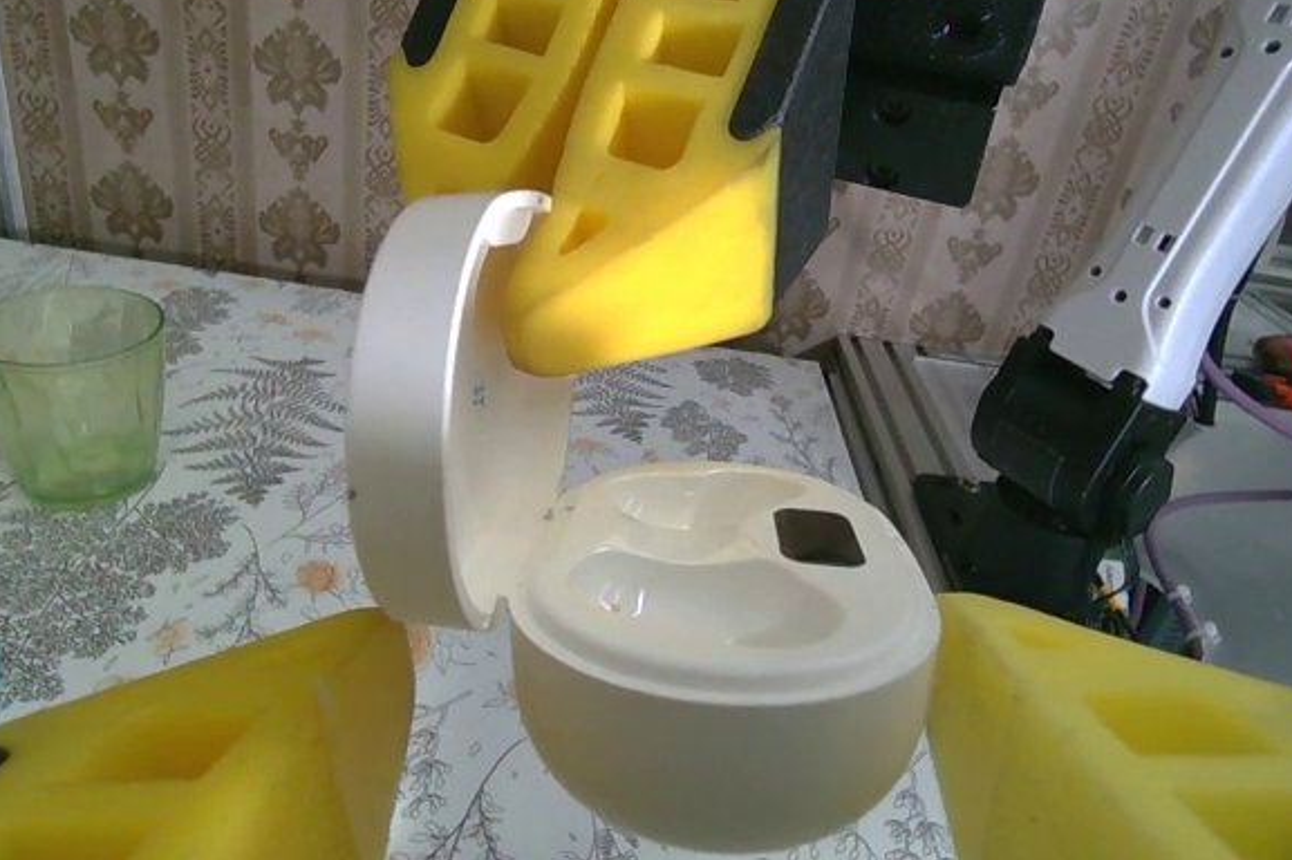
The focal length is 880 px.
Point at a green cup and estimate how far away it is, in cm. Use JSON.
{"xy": [50, 415], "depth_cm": 39.6}
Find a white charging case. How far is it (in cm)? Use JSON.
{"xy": [722, 693], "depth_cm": 7.4}
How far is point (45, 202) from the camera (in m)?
0.73
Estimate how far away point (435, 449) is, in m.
0.08
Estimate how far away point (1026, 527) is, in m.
0.45
